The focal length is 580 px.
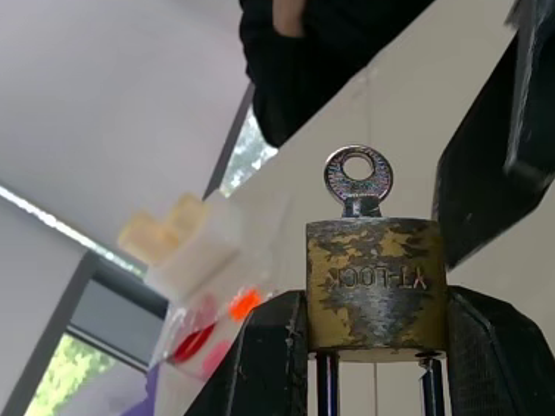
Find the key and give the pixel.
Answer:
(359, 183)

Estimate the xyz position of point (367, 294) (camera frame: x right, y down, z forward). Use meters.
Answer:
(0.015, 0.014, 0.094)

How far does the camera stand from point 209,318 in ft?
1.894

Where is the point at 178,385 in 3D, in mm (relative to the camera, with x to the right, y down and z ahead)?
(-78, 142, 456)

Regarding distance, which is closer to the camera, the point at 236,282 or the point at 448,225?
the point at 448,225

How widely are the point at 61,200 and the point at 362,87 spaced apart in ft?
1.767

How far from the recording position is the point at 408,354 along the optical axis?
3.68 inches

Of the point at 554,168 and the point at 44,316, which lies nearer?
the point at 554,168

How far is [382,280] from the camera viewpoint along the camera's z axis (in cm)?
9.5

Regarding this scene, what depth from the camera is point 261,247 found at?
60.2 centimetres

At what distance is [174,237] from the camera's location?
68.3 cm

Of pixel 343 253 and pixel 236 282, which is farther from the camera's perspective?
pixel 236 282

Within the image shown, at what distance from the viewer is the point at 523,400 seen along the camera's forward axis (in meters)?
0.062

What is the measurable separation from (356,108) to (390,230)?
1.880ft

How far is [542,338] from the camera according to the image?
0.071m

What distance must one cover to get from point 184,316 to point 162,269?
94 mm

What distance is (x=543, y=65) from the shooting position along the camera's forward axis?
0.077 metres

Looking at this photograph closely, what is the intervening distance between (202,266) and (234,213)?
0.234 feet
